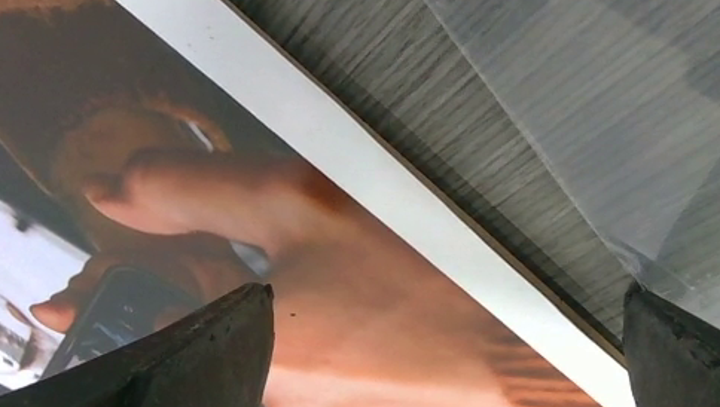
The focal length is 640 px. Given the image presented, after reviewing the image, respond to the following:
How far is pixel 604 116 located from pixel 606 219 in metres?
0.03

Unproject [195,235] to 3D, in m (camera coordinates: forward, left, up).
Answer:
(0.169, 0.040, -0.008)

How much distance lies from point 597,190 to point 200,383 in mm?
82

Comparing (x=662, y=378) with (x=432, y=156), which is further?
(x=432, y=156)

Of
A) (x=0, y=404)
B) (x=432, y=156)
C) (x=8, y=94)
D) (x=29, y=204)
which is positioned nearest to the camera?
(x=0, y=404)

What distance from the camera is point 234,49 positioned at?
0.416ft

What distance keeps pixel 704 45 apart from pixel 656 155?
2.3 centimetres

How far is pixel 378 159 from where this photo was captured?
133mm

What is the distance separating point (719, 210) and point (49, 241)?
171 millimetres

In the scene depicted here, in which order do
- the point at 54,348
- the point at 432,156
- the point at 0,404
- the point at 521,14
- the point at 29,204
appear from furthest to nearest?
1. the point at 54,348
2. the point at 29,204
3. the point at 432,156
4. the point at 521,14
5. the point at 0,404

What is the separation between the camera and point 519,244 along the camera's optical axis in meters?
0.14

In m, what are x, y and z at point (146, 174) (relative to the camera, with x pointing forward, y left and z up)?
(0.159, 0.049, 0.007)

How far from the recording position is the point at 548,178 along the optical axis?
127mm

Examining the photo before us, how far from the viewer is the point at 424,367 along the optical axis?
17.7 centimetres

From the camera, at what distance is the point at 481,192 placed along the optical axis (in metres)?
0.13

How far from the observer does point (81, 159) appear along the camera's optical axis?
0.16 metres

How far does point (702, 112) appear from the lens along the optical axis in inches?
4.19

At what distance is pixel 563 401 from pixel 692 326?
6.9 centimetres

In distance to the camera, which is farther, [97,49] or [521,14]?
[97,49]

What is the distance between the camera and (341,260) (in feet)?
0.52

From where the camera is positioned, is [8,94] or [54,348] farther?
[54,348]

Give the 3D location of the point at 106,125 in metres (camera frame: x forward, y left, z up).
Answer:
(0.152, 0.055, 0.017)
